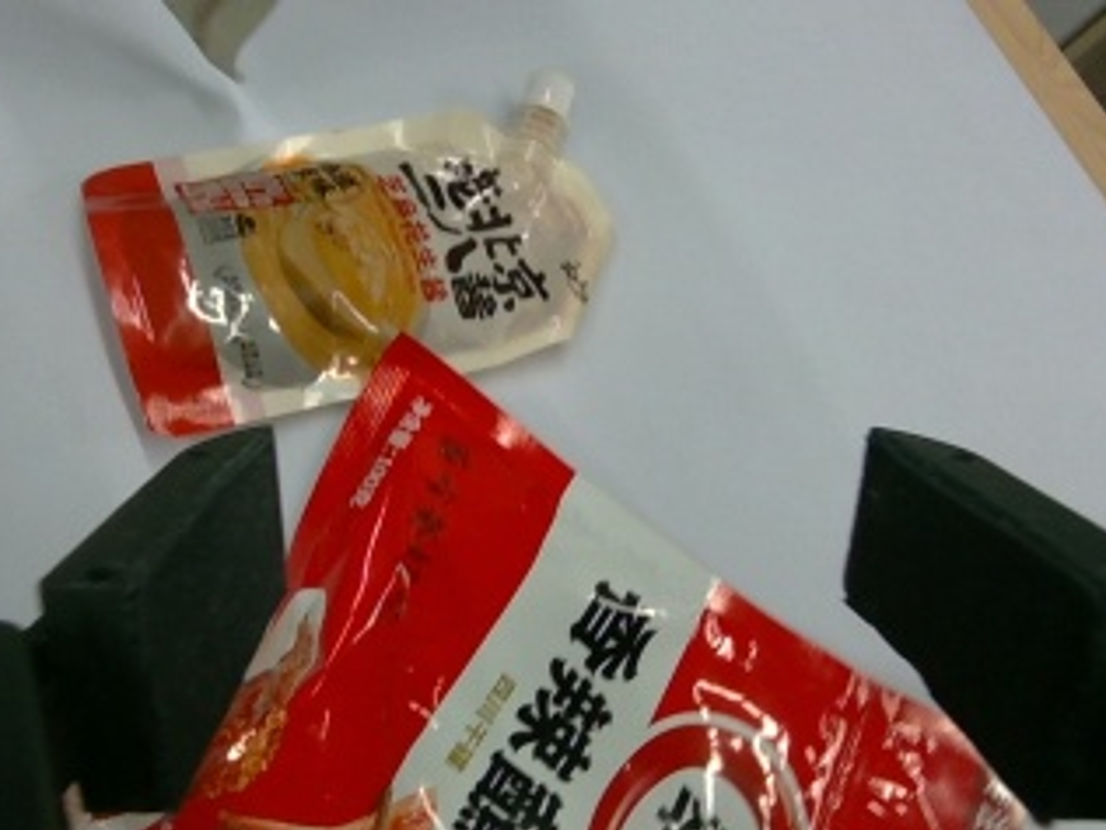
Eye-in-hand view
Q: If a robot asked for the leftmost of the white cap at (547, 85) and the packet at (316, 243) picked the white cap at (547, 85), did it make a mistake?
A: Yes.
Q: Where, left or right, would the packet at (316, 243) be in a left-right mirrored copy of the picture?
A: Right.
